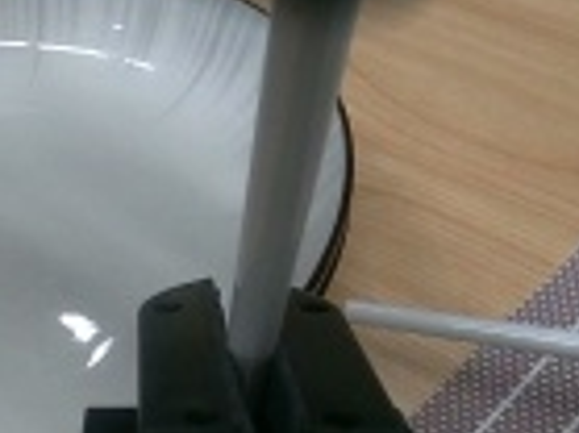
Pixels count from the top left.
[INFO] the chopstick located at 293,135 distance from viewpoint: 2.8 in
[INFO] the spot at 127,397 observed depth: 7.2 in
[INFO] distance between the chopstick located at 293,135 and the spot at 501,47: 9.0 in
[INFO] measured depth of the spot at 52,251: 8.4 in
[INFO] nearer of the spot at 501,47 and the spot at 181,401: the spot at 181,401
